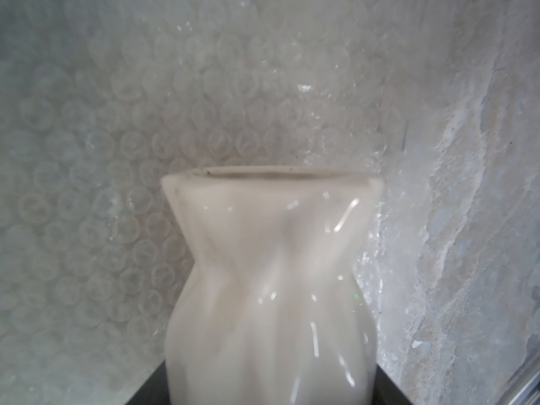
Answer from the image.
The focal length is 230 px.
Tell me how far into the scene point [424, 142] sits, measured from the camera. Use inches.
4.4

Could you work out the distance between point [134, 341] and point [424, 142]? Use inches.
6.3

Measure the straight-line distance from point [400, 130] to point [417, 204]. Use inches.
1.5

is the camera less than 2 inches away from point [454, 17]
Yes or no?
no

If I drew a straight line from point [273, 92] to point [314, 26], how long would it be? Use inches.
1.1

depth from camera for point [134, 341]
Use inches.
3.8

